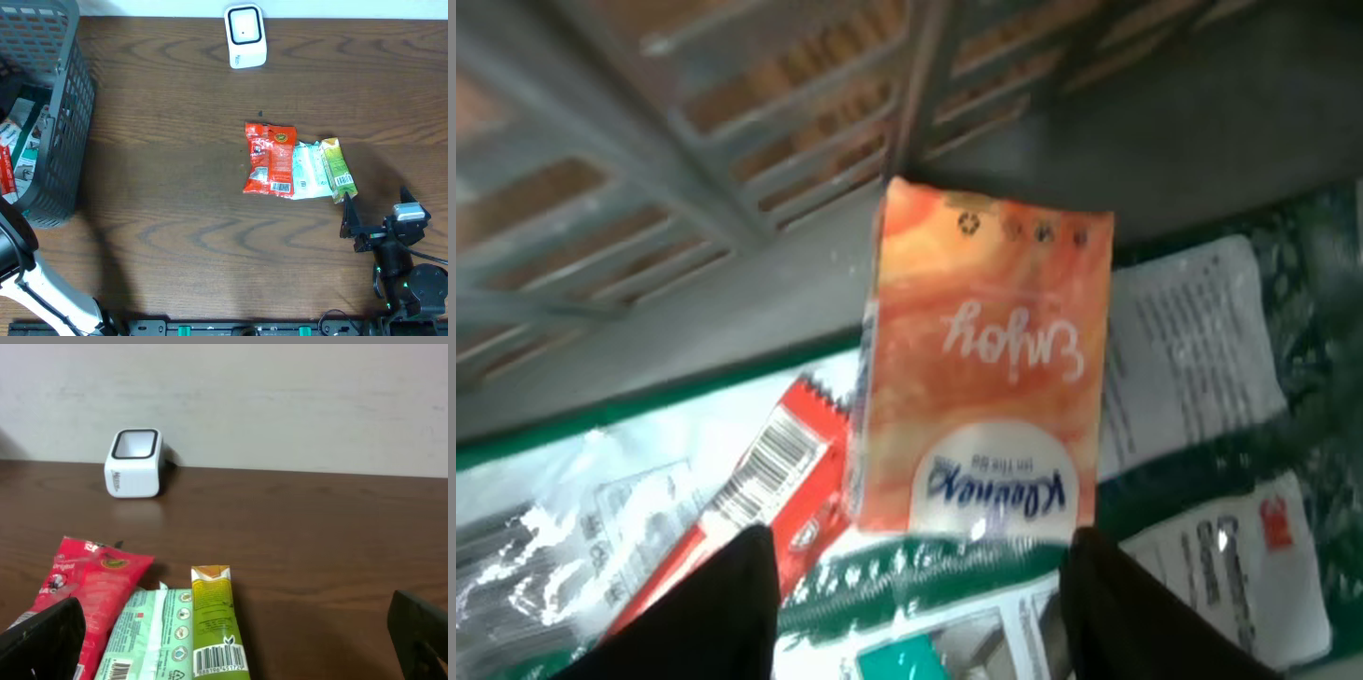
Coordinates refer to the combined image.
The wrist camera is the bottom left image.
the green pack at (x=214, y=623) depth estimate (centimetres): 22.3
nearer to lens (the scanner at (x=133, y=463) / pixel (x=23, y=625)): pixel (x=23, y=625)
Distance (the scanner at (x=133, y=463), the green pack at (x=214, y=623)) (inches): 13.4
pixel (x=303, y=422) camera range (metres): 0.552
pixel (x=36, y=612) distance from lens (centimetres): 27.5
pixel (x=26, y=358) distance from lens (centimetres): 56.6
